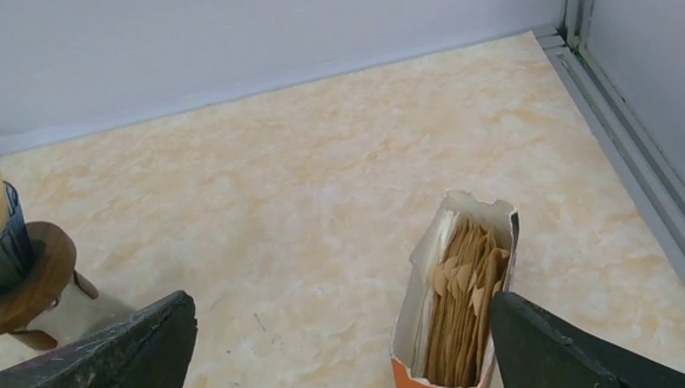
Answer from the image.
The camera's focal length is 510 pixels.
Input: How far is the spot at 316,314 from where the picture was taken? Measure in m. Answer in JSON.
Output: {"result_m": 0.472}
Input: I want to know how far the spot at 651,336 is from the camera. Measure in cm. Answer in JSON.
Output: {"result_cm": 38.7}
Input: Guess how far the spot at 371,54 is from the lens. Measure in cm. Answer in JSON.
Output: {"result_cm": 73.9}
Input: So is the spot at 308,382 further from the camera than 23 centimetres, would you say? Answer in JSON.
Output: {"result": true}
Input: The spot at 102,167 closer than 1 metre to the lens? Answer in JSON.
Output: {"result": true}
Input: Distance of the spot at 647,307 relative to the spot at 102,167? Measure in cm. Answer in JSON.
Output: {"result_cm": 66.8}
